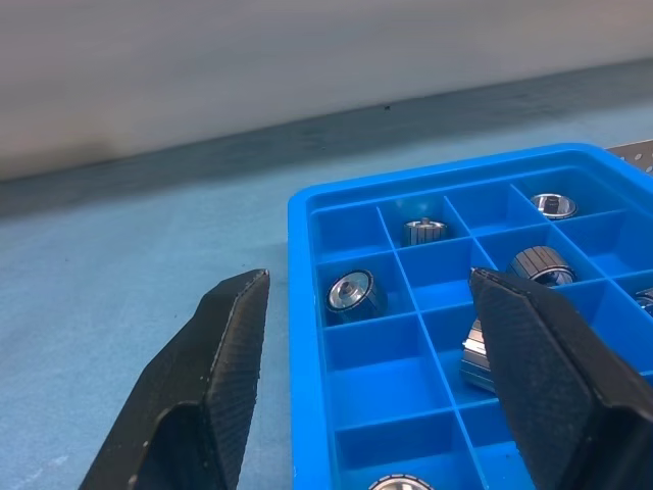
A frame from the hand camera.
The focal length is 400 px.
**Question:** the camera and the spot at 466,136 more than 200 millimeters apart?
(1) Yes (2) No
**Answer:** 1

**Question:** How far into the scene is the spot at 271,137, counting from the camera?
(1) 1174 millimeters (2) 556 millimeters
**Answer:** 2

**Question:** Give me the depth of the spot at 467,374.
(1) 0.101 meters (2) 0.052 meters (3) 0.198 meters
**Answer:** 3

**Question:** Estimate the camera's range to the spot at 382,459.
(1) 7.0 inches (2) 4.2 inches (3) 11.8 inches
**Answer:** 1

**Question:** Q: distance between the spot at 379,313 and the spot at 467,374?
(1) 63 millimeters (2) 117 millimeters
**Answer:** 1

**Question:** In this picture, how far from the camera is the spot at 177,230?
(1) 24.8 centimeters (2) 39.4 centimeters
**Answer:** 2

